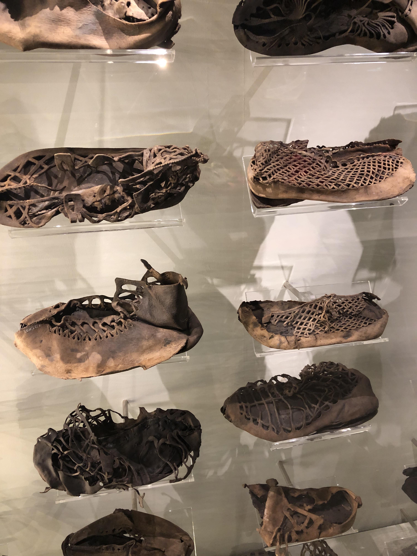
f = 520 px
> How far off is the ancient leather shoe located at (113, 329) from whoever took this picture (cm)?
70.2
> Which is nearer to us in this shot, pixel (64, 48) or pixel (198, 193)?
pixel (64, 48)
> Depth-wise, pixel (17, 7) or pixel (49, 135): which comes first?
pixel (17, 7)
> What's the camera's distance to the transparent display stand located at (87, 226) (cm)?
67.8
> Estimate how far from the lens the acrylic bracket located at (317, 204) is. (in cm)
74.8
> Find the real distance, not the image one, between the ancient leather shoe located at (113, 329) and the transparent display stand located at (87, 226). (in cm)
14.3
